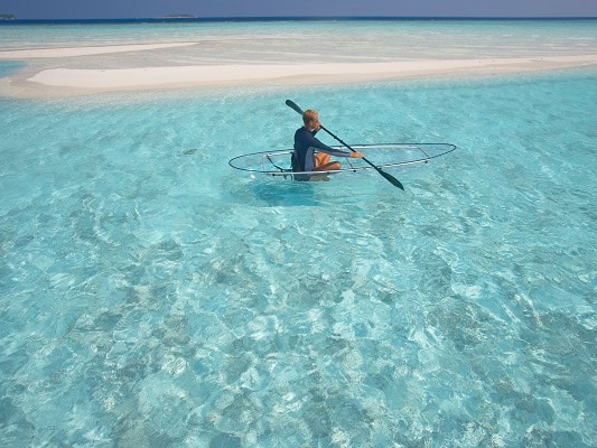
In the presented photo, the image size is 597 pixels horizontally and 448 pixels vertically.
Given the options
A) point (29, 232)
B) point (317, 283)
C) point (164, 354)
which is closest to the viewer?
point (164, 354)

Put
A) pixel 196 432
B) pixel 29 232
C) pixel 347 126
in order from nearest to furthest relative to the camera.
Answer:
pixel 196 432
pixel 29 232
pixel 347 126

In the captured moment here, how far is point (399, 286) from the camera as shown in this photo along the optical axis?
6951 millimetres

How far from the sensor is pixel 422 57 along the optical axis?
2747cm

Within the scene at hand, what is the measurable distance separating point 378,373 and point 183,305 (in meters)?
2.88

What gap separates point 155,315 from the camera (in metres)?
6.45

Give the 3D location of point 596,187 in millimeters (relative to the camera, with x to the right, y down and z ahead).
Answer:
(6397, -781, 9972)

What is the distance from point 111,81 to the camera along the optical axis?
21239 millimetres

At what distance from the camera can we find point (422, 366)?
18.2 ft

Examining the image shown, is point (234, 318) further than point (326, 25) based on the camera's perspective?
No

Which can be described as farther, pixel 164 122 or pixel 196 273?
pixel 164 122

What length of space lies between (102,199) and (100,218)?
94 cm

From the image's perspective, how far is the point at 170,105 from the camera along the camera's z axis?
1697cm

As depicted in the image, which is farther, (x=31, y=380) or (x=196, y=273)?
(x=196, y=273)

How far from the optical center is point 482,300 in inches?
258

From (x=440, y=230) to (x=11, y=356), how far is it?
678cm

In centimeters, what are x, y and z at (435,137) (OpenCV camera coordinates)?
(390, -248, 1335)

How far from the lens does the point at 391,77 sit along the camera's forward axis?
21340mm

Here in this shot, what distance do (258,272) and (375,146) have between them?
507cm

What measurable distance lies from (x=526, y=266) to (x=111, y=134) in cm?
1187

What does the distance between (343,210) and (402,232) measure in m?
1.28

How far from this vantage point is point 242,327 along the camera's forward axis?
6.21 m

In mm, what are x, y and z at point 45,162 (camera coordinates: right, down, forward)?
(-6408, -1546, 12056)
